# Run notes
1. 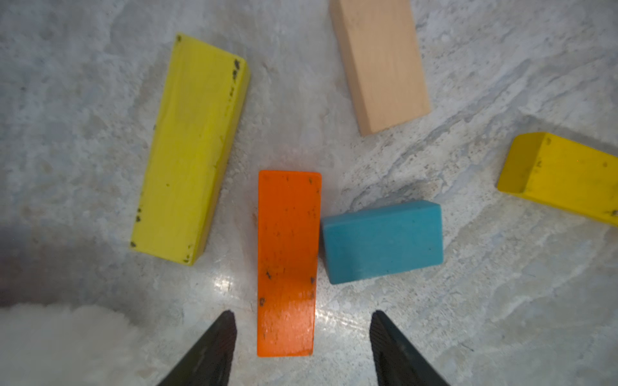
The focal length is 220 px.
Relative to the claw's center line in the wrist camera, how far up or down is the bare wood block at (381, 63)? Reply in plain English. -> The TCP, moving up or down in the tool frame to center on the bare wood block at (381, 63), needs to go 9.4 centimetres up.
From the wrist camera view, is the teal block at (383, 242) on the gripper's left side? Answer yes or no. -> No
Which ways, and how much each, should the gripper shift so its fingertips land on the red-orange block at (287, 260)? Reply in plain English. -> Along the gripper's own axes, the red-orange block at (287, 260) is offset from the fingertips by 0.8 centimetres to the left, 1.6 centimetres up and 1.7 centimetres forward.
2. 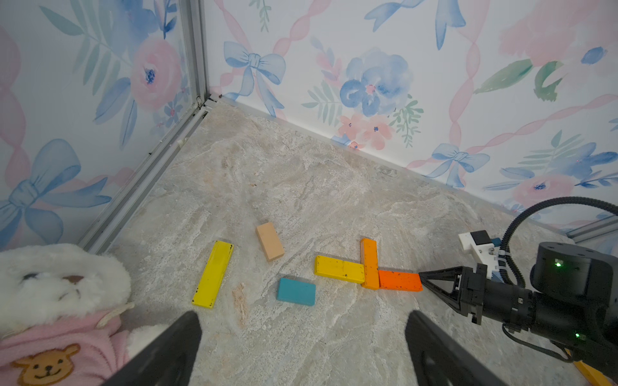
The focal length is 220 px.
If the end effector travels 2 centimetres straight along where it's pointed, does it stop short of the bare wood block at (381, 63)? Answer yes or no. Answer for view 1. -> Yes
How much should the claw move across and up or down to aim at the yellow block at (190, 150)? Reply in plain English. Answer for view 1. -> Aiming the tool tip at the yellow block at (190, 150) without moving forward requires 4.9 centimetres to the left and 6.2 centimetres up.
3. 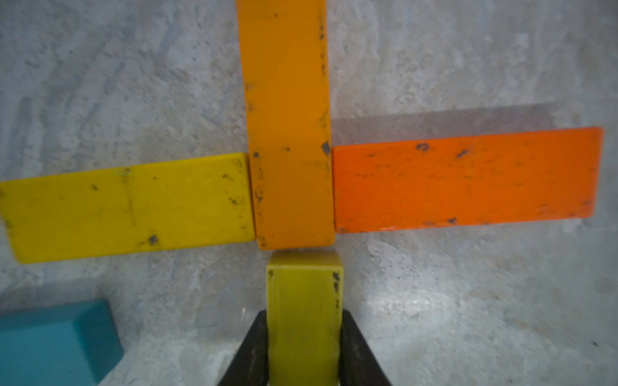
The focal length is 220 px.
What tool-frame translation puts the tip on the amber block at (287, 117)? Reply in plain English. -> For the jaws to reach the amber block at (287, 117), they need to travel 0.6 centimetres to the left, 7.8 centimetres up and 1.1 centimetres forward.
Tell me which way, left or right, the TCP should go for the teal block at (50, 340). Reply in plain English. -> Compared with the jaws, the teal block at (50, 340) is off to the left.
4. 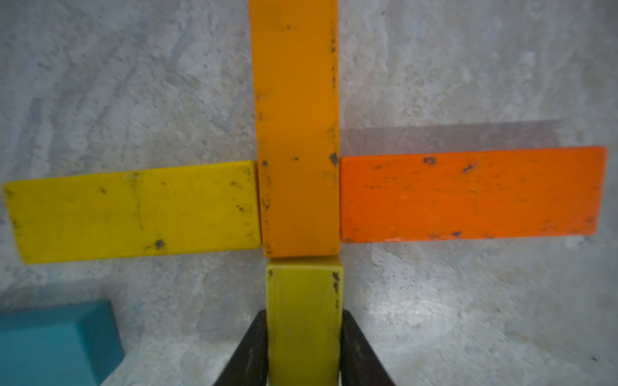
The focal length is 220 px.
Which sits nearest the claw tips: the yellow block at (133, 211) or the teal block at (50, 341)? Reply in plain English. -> Among the yellow block at (133, 211) and the teal block at (50, 341), the end effector's fingertips are closer to the yellow block.
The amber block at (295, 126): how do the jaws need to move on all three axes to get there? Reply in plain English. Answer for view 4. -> Relative to the jaws and in their own frame, the amber block at (295, 126) is 0.3 centimetres to the left, 7.5 centimetres up and 1.0 centimetres forward.
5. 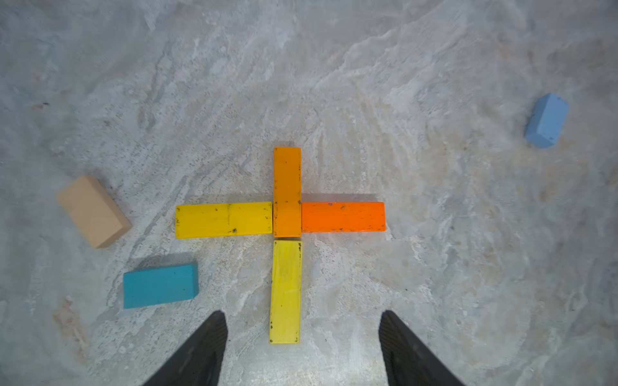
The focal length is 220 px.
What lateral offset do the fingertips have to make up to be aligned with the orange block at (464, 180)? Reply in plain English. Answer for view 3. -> The lateral offset of the orange block at (464, 180) from the gripper fingertips is 5.3 centimetres to the right.
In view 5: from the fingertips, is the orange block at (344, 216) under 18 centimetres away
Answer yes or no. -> Yes
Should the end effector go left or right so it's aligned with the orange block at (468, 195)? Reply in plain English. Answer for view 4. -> The orange block at (468, 195) is positioned to the gripper's right.
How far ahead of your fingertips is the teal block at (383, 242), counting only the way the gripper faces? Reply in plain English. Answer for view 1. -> Looking down the gripper's axis, the fingertips are behind the teal block at (383, 242) by 2.1 centimetres.
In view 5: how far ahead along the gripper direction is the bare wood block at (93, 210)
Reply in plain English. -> Only counting the approach direction, the bare wood block at (93, 210) is forward of the fingertip plane by 10.5 centimetres.
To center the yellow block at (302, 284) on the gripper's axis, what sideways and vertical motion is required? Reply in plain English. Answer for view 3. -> In its own frame, the gripper should go toward the yellow block at (302, 284) by 0.1 centimetres to the left and 2.7 centimetres up.
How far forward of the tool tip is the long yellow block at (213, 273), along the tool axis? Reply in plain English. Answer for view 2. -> Along where the gripper points, the separation between its tips and the long yellow block at (213, 273) is 17.2 centimetres.
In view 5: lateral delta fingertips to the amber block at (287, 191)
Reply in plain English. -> The horizontal offset in the image from the tool tip to the amber block at (287, 191) is 1.8 centimetres to the left.
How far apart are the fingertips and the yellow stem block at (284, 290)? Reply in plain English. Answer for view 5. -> The Euclidean distance from the gripper fingertips to the yellow stem block at (284, 290) is 11.7 centimetres.
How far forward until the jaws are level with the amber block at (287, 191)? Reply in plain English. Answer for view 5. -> Counting only the direction the gripper points, the amber block at (287, 191) is ahead of the jaw tips by 13.2 centimetres.
